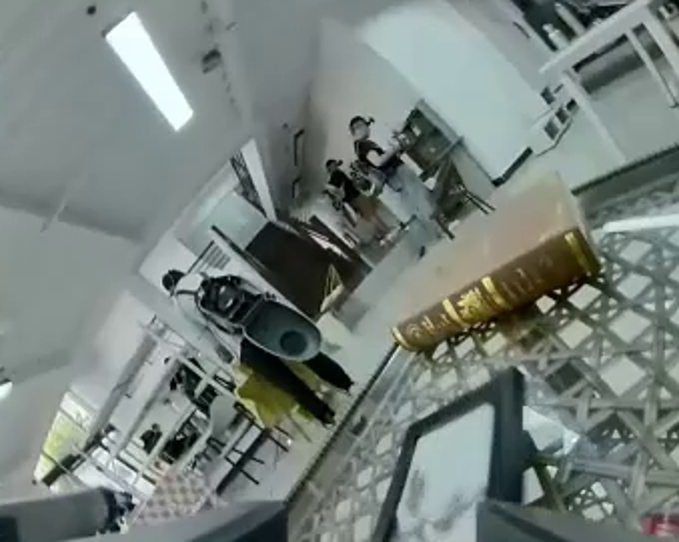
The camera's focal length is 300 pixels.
Depth of the point at (127, 127) from the viewer, in meters? 2.40
Tell me the distance from the viewpoint to the point at (171, 163). In meters, please. 3.34
Let me know the depth of the point at (169, 207). In meters, please. 3.80
